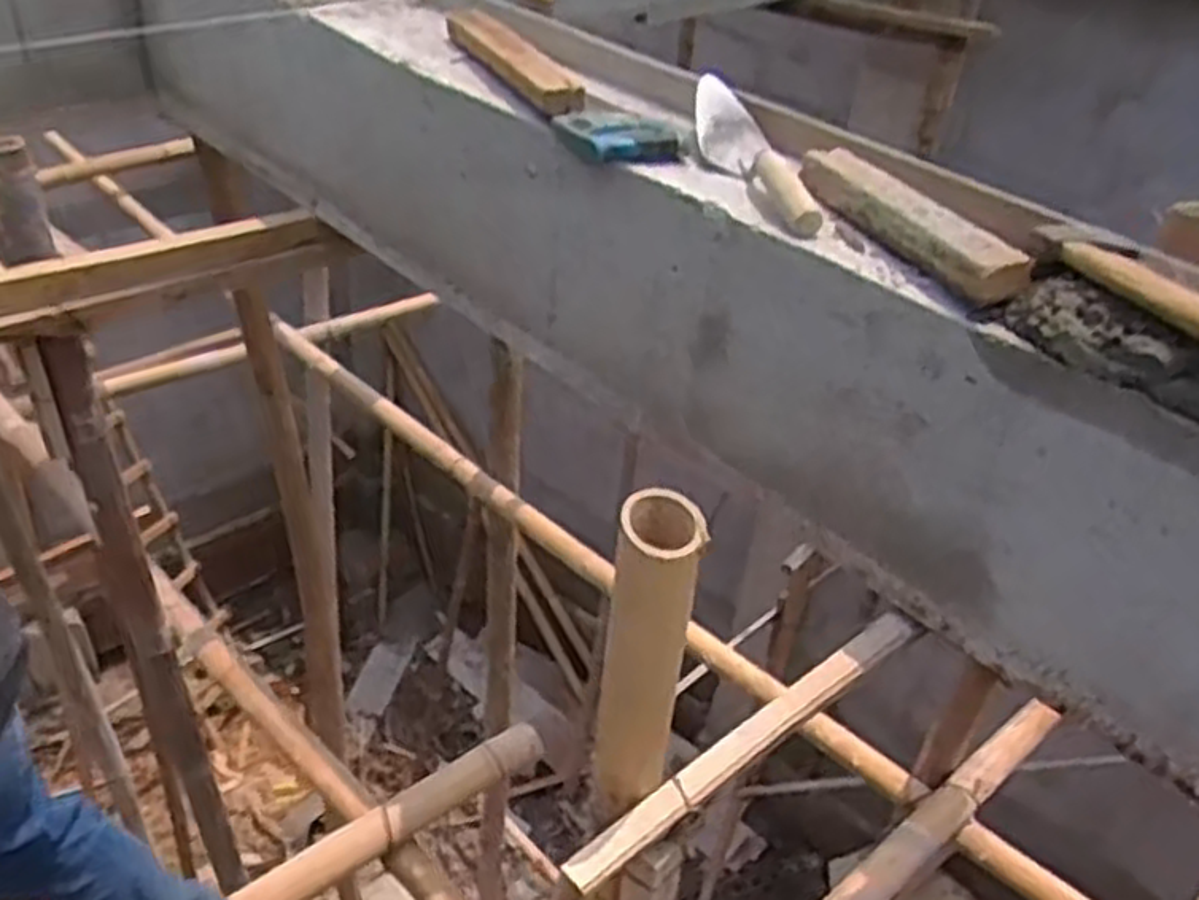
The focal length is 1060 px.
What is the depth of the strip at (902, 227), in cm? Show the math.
Opposite edges: (801, 162), (1022, 291)
Physical span ~ 26.3 cm
Span in the image = sqrt((1022 - 801)**2 + (291 - 162)**2) = 256 px
Distance = focal length * physical span / span in the image = 1060 * 26.3 / 256 = 108.9 cm
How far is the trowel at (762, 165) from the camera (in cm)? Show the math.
Opposite edges: (697, 82), (817, 236)
Physical span ~ 22.2 cm
Span in the image = sqrt((817 - 697)**2 + (236 - 82)**2) = 195 px
Distance = focal length * physical span / span in the image = 1060 * 22.2 / 195 = 120.7 cm
